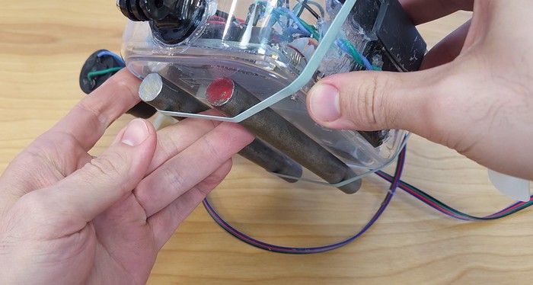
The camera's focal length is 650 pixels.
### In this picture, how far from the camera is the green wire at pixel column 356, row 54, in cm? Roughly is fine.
33

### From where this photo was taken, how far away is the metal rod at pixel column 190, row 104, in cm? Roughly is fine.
36

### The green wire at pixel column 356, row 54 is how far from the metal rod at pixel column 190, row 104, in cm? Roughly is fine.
9

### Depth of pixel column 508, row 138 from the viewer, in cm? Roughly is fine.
29

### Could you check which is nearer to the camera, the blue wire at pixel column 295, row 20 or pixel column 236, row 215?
blue wire at pixel column 295, row 20

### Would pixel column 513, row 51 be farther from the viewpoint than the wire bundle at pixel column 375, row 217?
no

